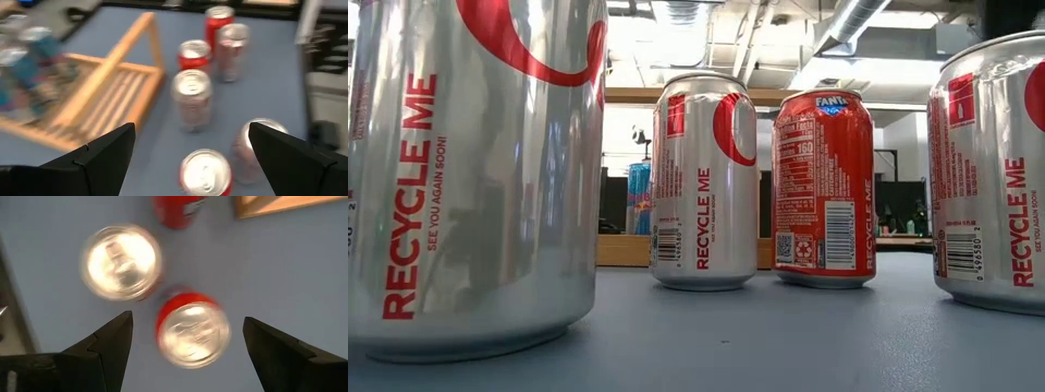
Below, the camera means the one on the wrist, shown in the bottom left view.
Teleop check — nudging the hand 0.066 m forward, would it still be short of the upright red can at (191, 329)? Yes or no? no
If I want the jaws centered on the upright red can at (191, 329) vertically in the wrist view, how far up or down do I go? 0.022 m down
